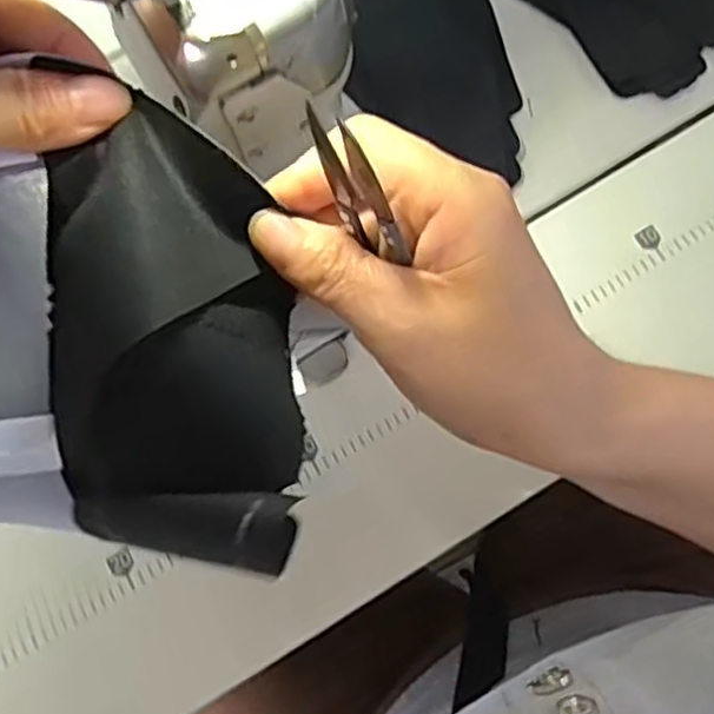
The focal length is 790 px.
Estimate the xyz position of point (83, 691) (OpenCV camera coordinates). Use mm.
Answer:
(-129, 158, 396)

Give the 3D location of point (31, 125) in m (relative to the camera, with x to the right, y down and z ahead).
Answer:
(-0.084, -0.060, 0.210)

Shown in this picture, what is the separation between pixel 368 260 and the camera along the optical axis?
23.0cm

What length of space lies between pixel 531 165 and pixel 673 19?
10.4cm

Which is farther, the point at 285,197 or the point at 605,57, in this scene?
the point at 605,57

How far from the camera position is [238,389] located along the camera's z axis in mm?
230

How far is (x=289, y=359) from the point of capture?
257mm

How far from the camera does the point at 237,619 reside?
1.309ft

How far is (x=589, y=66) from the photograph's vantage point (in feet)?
1.279

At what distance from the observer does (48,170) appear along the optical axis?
0.226 meters

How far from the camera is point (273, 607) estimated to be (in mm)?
396

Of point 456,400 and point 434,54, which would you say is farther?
point 434,54

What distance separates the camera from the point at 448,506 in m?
0.370

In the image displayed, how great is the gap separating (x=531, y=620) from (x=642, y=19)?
0.321m

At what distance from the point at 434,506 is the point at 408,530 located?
1.9 cm

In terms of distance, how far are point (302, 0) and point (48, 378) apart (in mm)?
131

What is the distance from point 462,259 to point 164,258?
84 millimetres

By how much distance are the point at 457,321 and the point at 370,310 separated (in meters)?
0.025

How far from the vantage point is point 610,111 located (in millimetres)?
389

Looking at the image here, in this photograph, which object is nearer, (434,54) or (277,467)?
(277,467)

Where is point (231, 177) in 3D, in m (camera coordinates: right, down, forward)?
(-0.037, -0.054, 0.237)
